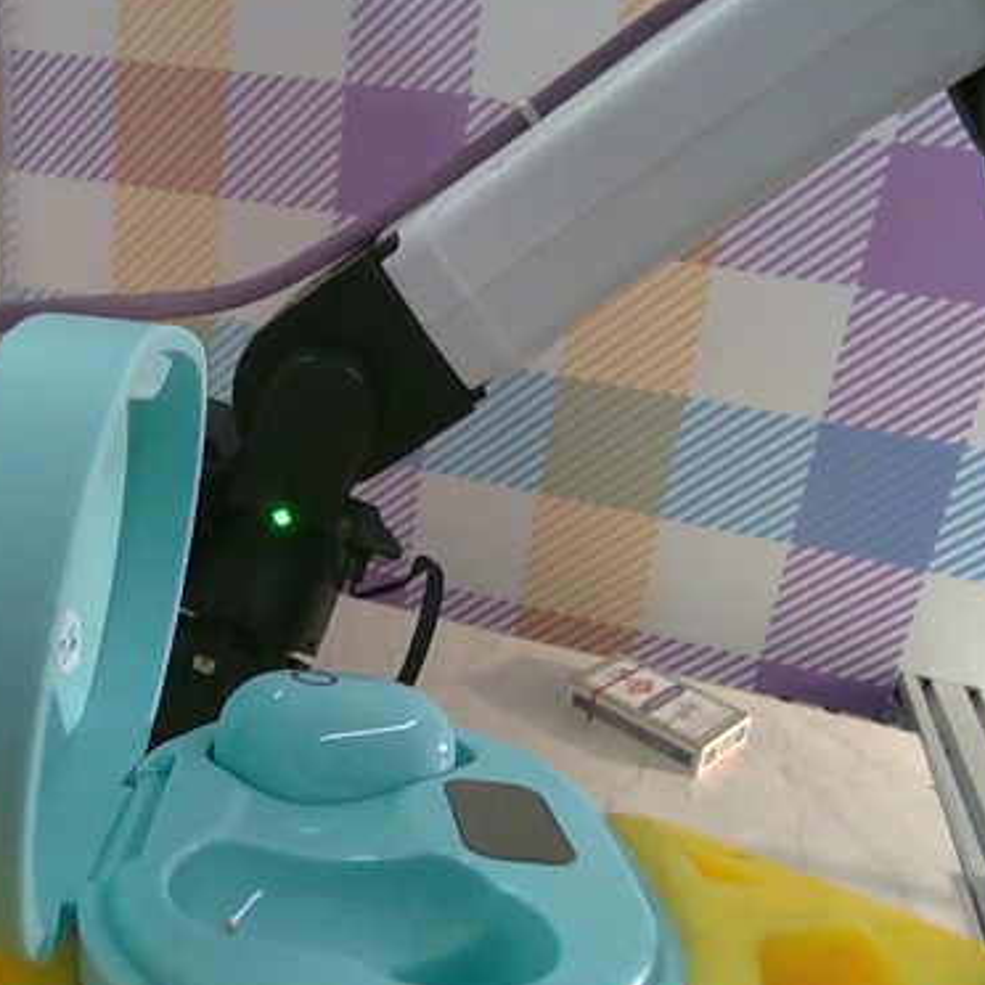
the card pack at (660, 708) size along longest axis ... 0.089 m
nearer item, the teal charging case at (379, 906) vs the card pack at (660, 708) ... the teal charging case
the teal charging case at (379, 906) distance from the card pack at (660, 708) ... 0.559 m
